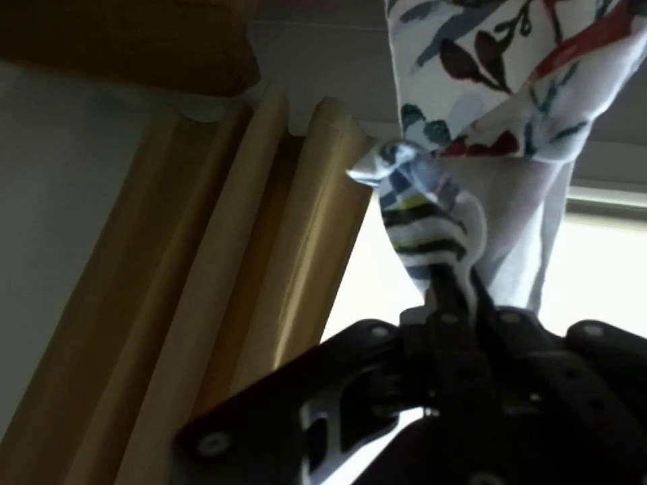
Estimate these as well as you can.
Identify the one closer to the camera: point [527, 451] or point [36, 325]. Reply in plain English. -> It's point [527, 451].
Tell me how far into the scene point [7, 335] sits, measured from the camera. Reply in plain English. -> 1.29 meters or so.
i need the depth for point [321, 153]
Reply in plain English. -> Point [321, 153] sits about 1.06 meters away.
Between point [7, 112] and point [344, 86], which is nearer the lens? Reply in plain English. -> Point [344, 86] is the nearer one.
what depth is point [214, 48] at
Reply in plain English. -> Somewhere near 1.12 meters.
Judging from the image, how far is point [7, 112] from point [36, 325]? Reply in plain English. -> 0.83 meters
